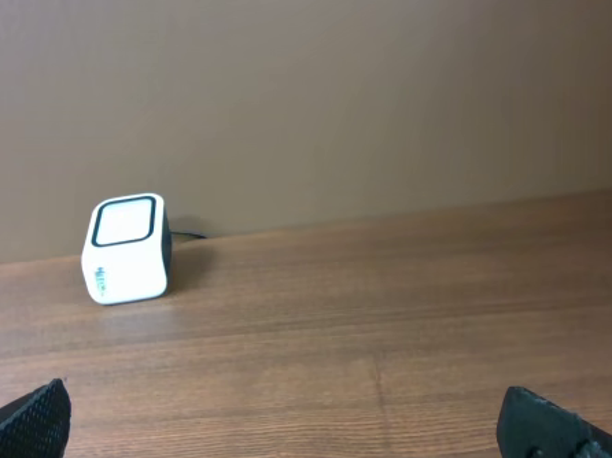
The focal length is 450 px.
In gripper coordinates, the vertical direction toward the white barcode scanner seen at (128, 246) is down.
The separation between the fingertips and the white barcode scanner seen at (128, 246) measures 43.2 centimetres.
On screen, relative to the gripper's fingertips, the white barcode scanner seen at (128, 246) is higher.
